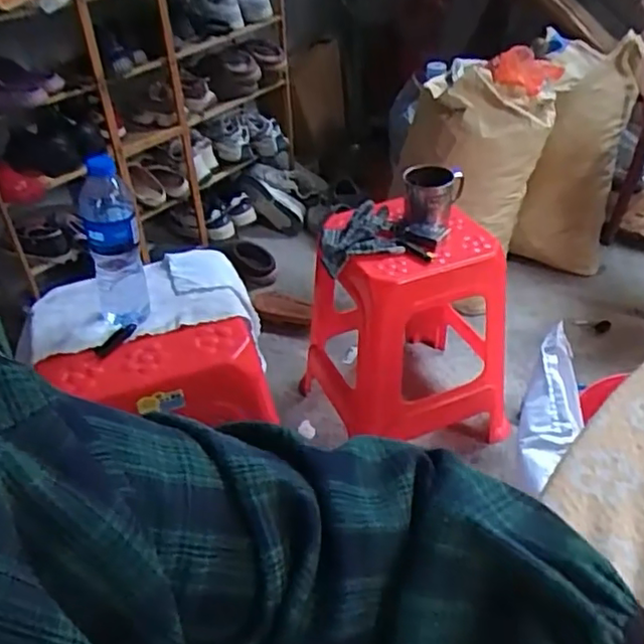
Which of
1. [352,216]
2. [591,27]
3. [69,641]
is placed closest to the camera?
[69,641]

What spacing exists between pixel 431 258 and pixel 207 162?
1199 millimetres

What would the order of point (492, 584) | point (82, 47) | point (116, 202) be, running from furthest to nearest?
point (82, 47) → point (116, 202) → point (492, 584)

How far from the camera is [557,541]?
275mm

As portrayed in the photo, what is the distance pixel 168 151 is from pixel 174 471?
1.903 m

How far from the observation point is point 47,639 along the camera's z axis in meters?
0.202

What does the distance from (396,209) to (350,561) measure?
1173 millimetres

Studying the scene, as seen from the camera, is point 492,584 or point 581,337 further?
point 581,337

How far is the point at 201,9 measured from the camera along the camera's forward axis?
2.037 metres

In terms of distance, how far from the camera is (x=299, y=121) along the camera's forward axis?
2.589 metres

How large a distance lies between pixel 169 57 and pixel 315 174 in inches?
29.96

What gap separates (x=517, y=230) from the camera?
2.001 meters

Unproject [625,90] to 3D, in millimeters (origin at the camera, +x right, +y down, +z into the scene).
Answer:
(899, -687, 1916)

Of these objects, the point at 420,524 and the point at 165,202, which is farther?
the point at 165,202

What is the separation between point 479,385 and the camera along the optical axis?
1.397m

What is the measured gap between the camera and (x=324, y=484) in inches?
11.23

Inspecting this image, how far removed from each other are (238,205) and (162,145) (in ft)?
1.306

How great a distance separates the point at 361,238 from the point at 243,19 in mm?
1201

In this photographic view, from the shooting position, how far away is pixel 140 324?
2.964 ft

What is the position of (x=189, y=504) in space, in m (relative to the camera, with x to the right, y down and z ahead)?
(-0.054, 0.074, 0.263)

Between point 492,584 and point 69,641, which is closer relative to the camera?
point 69,641

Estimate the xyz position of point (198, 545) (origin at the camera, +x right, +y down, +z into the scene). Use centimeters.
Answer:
(-4.9, 8.9, 25.6)

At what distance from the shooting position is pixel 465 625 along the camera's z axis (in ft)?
0.897
